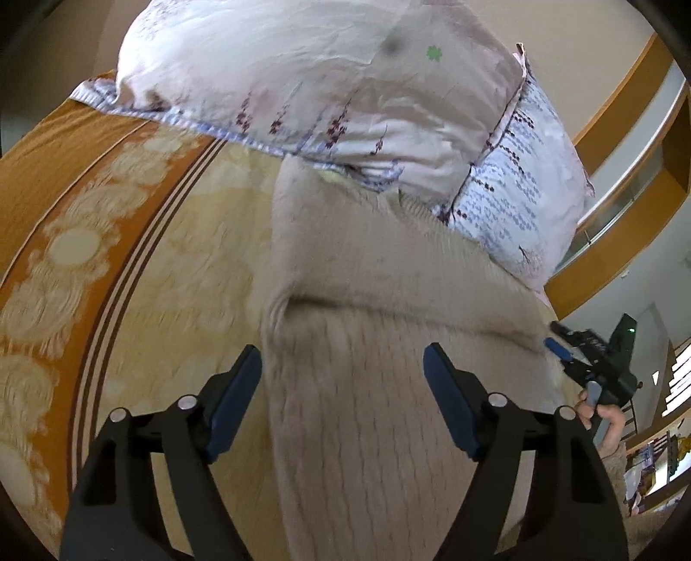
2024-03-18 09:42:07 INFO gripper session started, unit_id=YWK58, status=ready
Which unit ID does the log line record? The log line records the unit ID YWK58.
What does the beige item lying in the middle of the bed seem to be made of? Soft knitted fabric
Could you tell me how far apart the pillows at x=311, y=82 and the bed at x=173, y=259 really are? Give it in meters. 0.21 m
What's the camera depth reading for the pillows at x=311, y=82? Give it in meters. 0.21 m
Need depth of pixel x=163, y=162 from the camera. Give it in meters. 0.18 m
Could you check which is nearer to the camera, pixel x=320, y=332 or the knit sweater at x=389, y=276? pixel x=320, y=332
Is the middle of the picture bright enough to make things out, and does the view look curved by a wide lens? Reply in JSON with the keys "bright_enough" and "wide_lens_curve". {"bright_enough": true, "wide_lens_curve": true}
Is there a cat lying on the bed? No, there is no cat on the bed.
